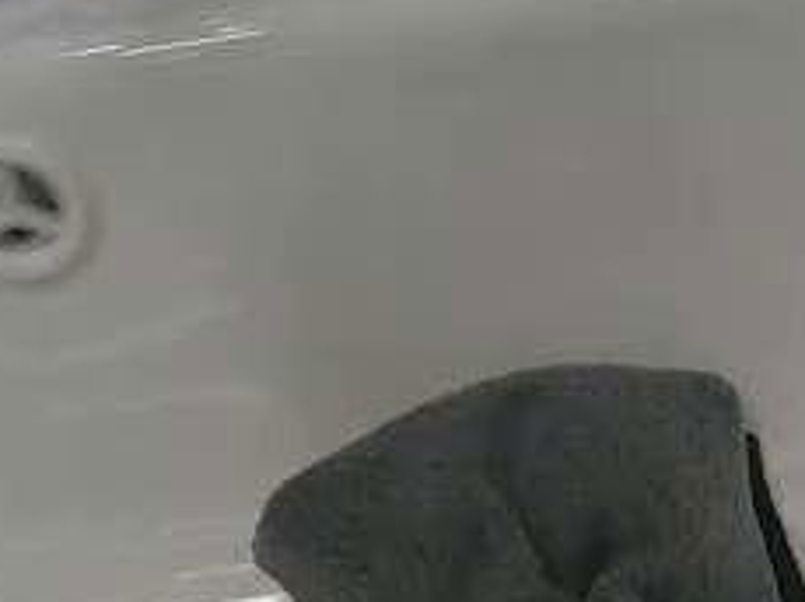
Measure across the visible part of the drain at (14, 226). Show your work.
Real size ~ 2.6 cm
Opposite edges: (14, 141), (14, 281)
Size in the image = 281 - 141 = 140 px
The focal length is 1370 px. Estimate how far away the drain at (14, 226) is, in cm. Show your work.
Depth = focal length * real size / size in the image = 1370 * 2.6 / 140 = 25.4 cm
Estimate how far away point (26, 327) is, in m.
0.25
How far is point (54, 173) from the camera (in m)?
0.24
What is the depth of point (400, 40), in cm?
23.1
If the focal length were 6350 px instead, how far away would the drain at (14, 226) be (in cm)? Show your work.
Depth = focal length * real size / size in the image = 6350 * 2.6 / 140 = 117.9 cm
